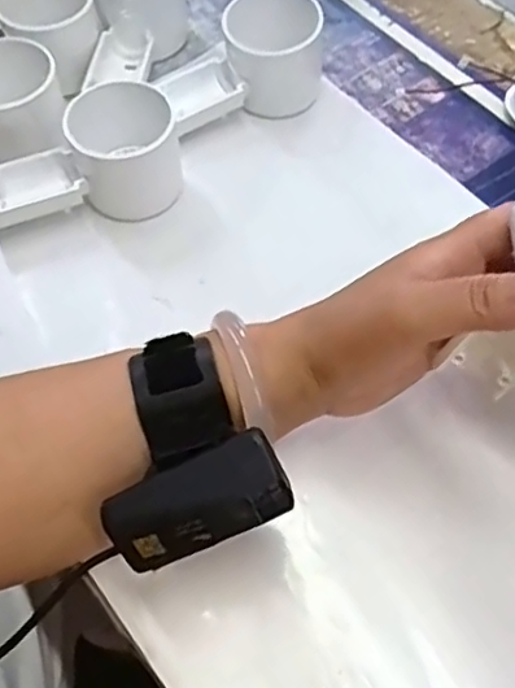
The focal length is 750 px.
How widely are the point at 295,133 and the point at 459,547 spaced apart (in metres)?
0.26

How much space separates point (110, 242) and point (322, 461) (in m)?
0.17

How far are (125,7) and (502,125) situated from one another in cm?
25.5

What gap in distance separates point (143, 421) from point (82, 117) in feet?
0.62

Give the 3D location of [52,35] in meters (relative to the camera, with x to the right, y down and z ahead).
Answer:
(-0.121, -0.183, 0.444)

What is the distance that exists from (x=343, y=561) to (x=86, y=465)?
0.399ft

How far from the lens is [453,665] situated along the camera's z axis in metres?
0.31

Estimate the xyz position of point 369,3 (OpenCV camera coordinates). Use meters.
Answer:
(0.082, -0.249, 0.540)

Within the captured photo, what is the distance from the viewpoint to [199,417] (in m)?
0.31

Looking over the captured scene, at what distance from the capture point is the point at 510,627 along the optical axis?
1.050ft

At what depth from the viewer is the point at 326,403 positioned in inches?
12.53

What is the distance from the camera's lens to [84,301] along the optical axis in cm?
40.7

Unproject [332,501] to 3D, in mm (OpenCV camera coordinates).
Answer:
(35, 73, 344)

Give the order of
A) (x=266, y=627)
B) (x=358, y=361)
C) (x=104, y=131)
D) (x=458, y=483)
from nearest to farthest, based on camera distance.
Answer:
(x=358, y=361)
(x=266, y=627)
(x=458, y=483)
(x=104, y=131)

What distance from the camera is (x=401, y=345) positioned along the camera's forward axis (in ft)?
0.93

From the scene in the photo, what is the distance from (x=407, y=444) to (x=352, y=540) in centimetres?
5.4

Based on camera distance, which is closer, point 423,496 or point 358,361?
point 358,361

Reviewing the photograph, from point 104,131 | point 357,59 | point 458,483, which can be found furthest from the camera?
point 357,59

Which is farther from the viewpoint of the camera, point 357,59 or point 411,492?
point 357,59

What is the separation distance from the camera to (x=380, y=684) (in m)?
0.31

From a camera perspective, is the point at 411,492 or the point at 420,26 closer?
the point at 411,492

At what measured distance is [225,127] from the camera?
46.2 centimetres

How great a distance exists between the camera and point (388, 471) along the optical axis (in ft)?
1.16
